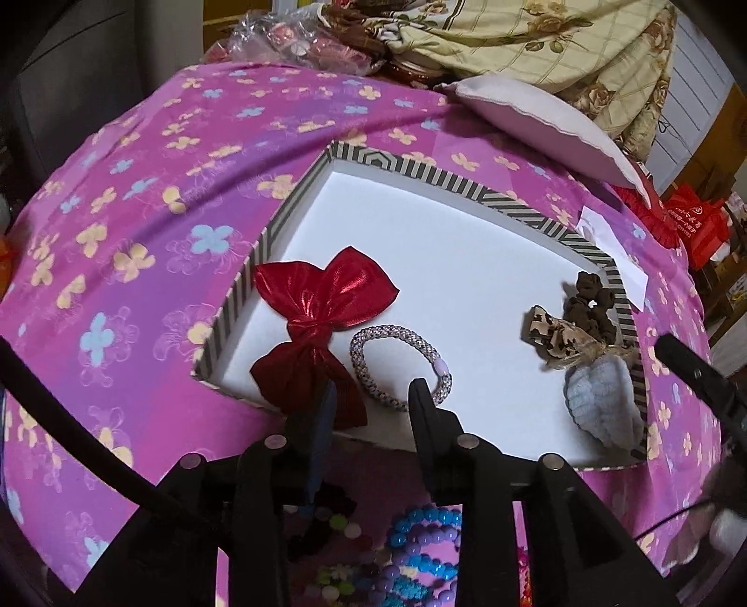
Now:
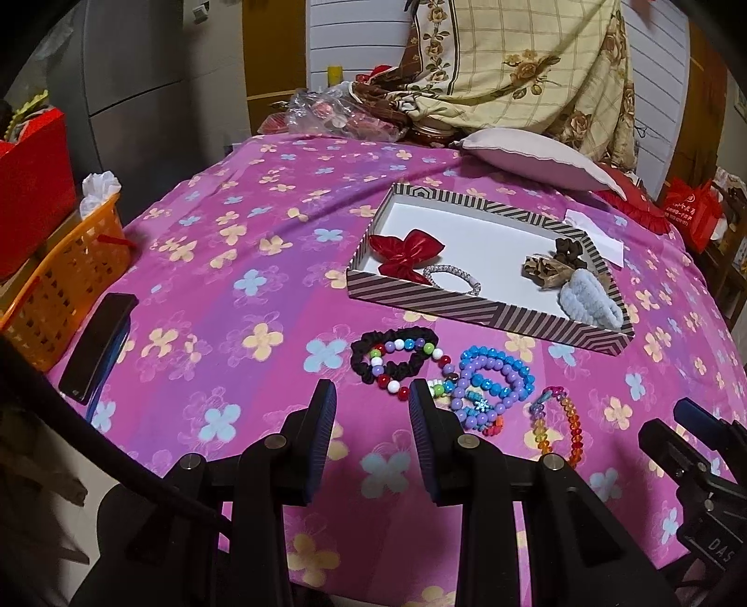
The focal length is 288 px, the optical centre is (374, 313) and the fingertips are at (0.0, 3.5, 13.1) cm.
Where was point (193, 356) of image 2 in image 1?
[55, 459]
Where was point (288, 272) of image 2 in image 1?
[140, 323]
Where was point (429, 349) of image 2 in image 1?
[338, 523]
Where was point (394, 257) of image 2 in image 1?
[296, 322]
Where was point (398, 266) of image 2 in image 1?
[300, 346]
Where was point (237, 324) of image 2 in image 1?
[85, 419]
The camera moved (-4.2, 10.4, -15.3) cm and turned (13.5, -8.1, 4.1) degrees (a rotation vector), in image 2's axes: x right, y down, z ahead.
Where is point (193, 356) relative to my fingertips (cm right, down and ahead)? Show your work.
In image 1: (55, 459)
Lens distortion: too large to triangulate
Estimated depth ≈ 24.0 cm
Right of the camera ≈ -17.7 cm
Down from the camera ≈ 4.3 cm
From the fingertips = (right, down, depth) − fingertips = (-17.7, 4.3, 24.0) − (0.0, 3.5, 13.1) = (-17.7, 0.8, 10.9) cm
Between the fingers? no
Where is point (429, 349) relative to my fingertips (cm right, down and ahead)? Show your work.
In image 1: (338, 523)
Lens distortion: too large to triangulate
Estimated depth ≈ 24.3 cm
Right of the camera = (x − centre x) × depth / focal length = (429 − 374) × 24.3 / 288 = 4.6 cm
Down from the camera = (y − centre y) × depth / focal length = (349 − 313) × 24.3 / 288 = 3.0 cm
From the fingertips = (right, down, depth) − fingertips = (4.6, 3.0, 24.3) − (0.0, 3.5, 13.1) = (4.6, -0.5, 11.2) cm
Between the fingers? no
